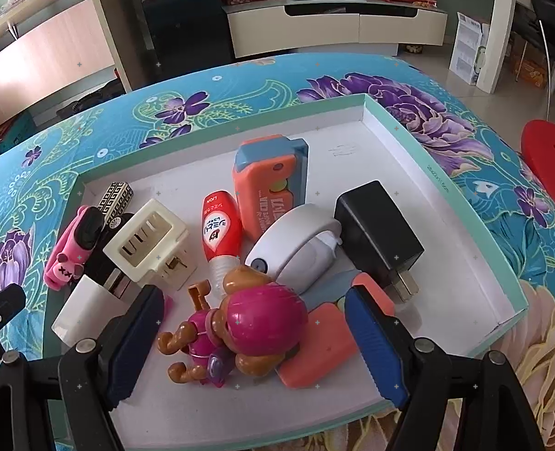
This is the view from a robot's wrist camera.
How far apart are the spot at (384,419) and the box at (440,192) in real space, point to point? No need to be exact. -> 16 centimeters.
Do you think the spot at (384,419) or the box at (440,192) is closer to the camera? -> The spot at (384,419).
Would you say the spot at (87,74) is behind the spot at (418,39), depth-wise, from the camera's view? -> No.
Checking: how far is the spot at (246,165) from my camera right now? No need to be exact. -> 14 centimeters.
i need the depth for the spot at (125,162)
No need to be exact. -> 22 centimeters.
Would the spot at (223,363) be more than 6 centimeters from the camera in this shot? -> Yes.
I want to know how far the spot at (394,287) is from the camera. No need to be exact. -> 16 centimeters.
